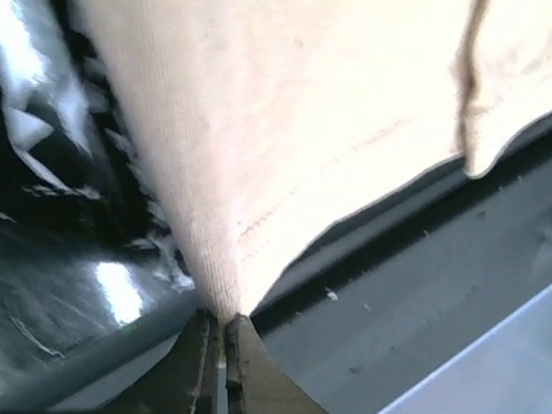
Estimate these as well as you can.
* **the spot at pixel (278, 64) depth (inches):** 5
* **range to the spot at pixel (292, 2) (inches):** 5
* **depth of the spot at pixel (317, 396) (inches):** 10
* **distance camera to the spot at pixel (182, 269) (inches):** 6
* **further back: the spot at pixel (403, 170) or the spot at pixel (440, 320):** spot at pixel (440, 320)
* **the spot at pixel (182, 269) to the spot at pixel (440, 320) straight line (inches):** 7
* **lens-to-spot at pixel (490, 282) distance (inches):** 12
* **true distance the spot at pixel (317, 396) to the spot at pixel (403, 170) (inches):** 5
